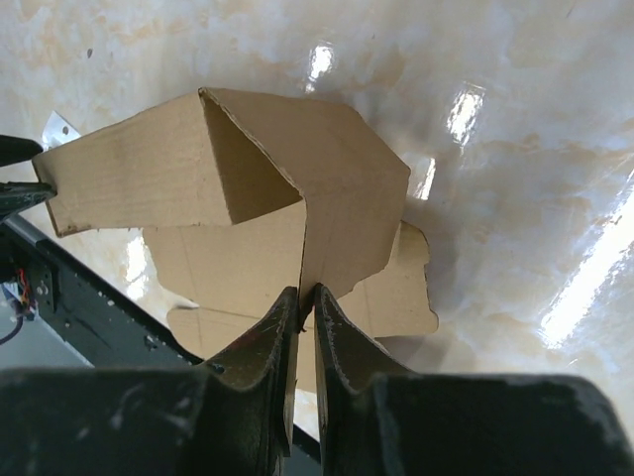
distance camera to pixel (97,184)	8.1 inches
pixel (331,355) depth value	3.3 inches
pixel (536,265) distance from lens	7.6 inches
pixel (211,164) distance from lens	5.9 inches
